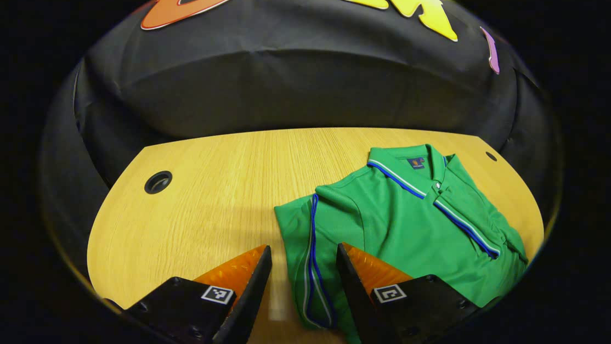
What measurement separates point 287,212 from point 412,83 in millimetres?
384

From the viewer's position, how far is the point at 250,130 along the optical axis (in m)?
0.330

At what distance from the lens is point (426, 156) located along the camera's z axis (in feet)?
0.867

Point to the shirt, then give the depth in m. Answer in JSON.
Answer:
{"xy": [395, 222], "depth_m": 0.167}

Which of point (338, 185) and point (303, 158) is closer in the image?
point (338, 185)

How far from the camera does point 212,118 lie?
293 millimetres

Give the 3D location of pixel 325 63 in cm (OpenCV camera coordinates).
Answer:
(3.5, -21.5, 25.1)

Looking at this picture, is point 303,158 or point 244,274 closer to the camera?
point 244,274

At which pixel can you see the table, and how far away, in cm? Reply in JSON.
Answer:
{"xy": [219, 184], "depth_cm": 20.2}

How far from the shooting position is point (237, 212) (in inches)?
6.77

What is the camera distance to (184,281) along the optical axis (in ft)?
0.200

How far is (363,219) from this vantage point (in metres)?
0.173

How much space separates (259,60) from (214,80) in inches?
3.53

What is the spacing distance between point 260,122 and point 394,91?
0.287 meters

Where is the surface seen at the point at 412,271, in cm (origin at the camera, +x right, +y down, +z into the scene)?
(10.5, 10.9, 12.1)

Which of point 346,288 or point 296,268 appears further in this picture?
point 296,268

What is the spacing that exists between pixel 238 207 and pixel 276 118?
217 mm

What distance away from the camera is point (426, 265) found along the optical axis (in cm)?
12.2

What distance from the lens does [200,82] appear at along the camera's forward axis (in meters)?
0.233
